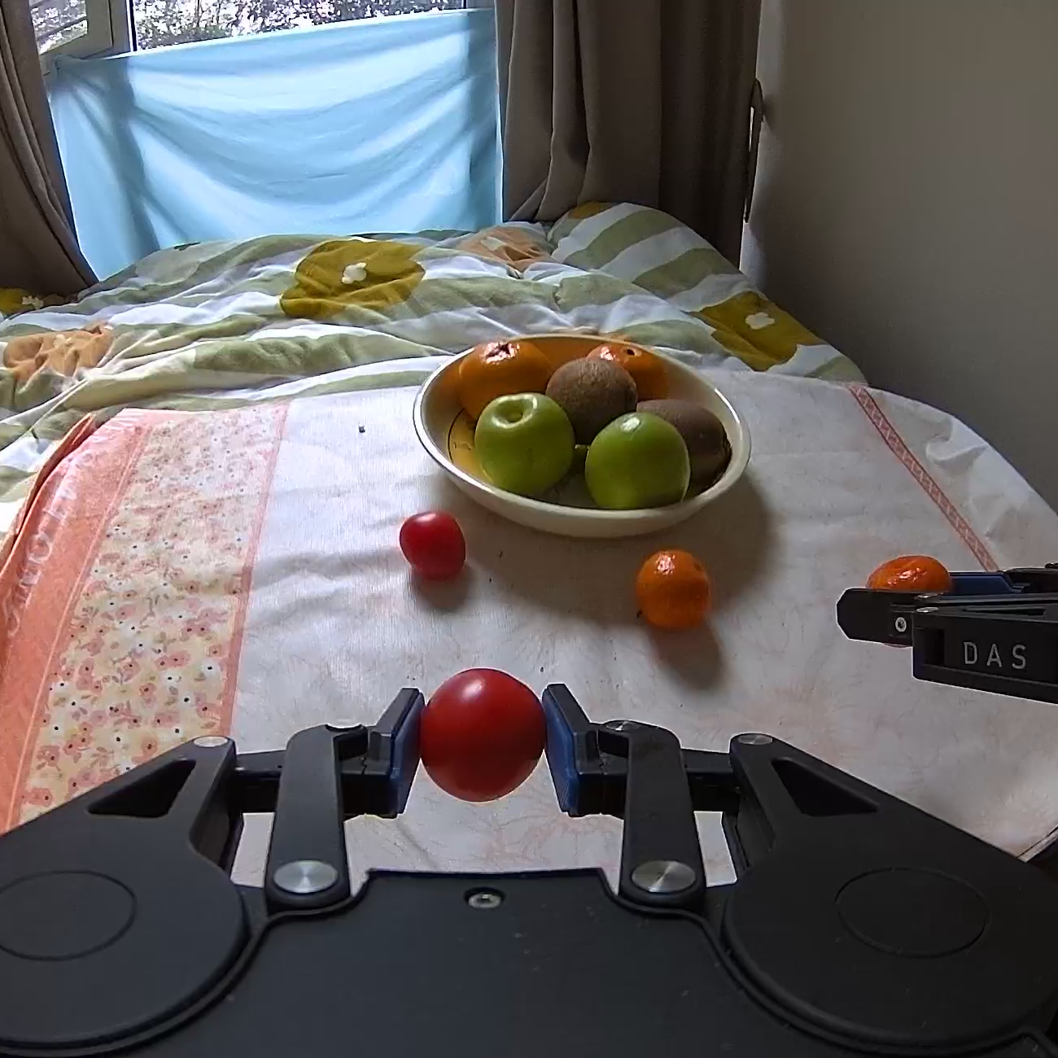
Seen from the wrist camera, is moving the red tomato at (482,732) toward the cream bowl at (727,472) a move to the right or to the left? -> right
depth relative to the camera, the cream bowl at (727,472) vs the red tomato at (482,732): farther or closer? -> farther
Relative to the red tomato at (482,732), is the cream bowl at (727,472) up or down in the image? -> up
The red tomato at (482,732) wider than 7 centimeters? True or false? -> false
